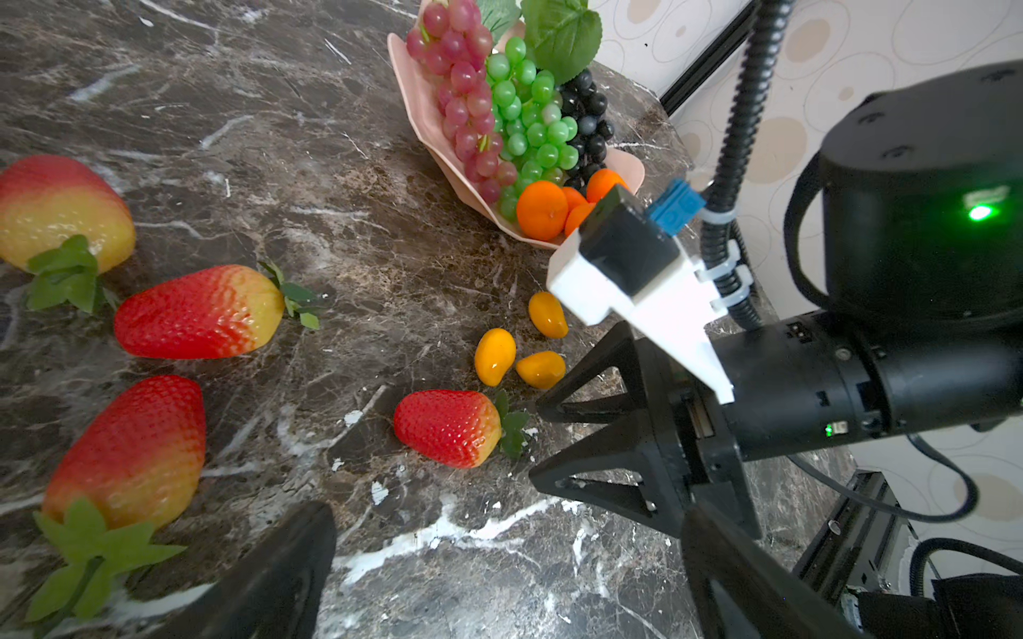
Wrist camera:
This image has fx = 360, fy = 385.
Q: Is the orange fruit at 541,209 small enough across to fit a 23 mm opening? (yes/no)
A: no
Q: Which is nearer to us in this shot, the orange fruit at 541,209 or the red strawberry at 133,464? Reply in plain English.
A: That's the red strawberry.
